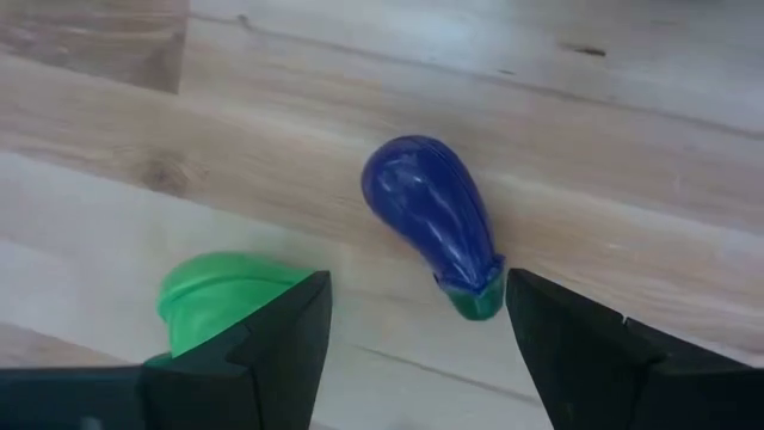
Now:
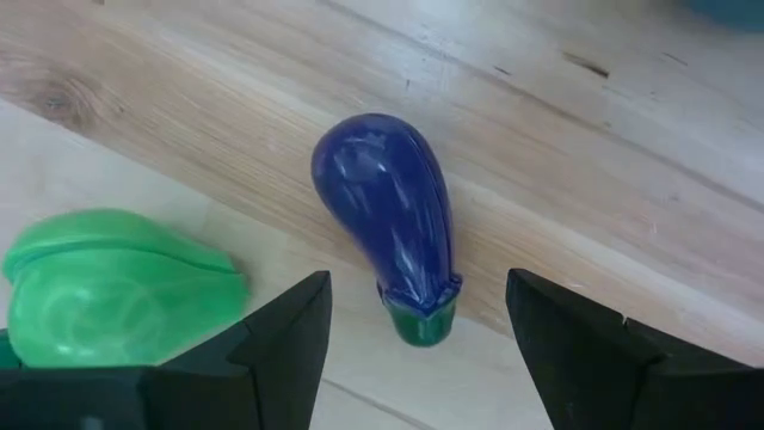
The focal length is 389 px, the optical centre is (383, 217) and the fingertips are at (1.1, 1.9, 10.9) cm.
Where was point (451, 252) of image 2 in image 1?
[490, 237]
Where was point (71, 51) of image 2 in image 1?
[161, 134]
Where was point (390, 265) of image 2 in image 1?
[441, 257]
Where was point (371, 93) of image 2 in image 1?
[398, 115]
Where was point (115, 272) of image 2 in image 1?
[232, 300]
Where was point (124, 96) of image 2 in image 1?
[205, 160]
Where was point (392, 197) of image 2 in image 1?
[430, 202]
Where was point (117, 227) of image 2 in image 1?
[223, 265]
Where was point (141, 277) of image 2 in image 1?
[250, 300]
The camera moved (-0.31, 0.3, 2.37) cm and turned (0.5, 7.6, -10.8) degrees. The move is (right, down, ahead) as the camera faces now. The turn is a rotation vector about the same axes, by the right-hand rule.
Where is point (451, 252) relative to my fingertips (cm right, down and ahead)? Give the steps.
Same point in image 1: (490, 237)
Lens distortion: small
With the camera's turn undone = (490, 237) rotated by (-0.5, -7.6, 10.8) degrees = (431, 254)
Disparity in x = 431 - 451 = -20 px
Pixels from centre = 431 - 383 = 48 px
Depth = (focal length · move right - pixels from centre · move ahead) / disparity = (389 · (-0.31) - 48 · 2.37) / (-20) = (-120.59 - 113.76) / (-20) = -234.35 / (-20) = 11.7 cm
Right of the camera = (x - centre x) · depth / focal length = (451 - 383) · 11.7 / 389 = 2.0 cm
Down from the camera = (y - centre y) · depth / focal length = (252 - 217) · 11.7 / 389 = 1.1 cm
Offset = (right, down, depth) - fingertips = (2.0, 1.1, 11.7) - (1.1, 1.9, 10.9) = (0.9, -0.8, 0.8) cm
Is that point where the fingertips would close? maybe
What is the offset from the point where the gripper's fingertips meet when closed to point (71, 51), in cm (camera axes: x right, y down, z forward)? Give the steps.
Same point in image 1: (161, 134)
Lens distortion: small
With the camera's turn undone = (161, 134) rotated by (-0.5, -7.6, 10.8) degrees = (109, 82)
Disparity in x = 109 - 71 = 38 px
Pixels from centre = 109 - 383 = -274 px
Depth = (focal length · move right - pixels from centre · move ahead) / disparity = (389 · (-0.31) - (-274) · 2.37) / 38 = (-120.59 - (-649.38)) / 38 = 528.79 / 38 = 13.9 cm
Right of the camera ≈ -11.3 cm
Down from the camera ≈ -6.0 cm
Offset = (right, down, depth) - fingertips = (-11.3, -6.0, 13.9) - (1.1, 1.9, 10.9) = (-12.4, -7.9, 3.0) cm
Is that point where the fingertips would close? no
